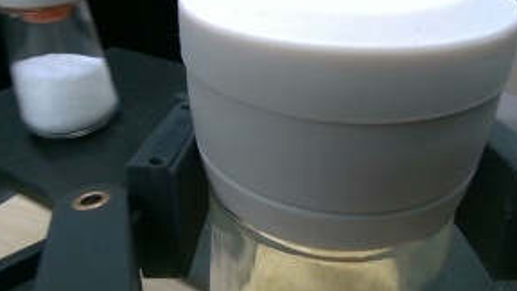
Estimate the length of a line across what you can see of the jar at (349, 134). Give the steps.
Actual size ≈ 4.5 cm
Edges: (196, 134), (487, 134)
Size in pixels = 487 - 196 = 291 px
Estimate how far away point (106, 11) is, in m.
1.235
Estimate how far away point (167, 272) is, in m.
0.073
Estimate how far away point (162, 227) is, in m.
0.071
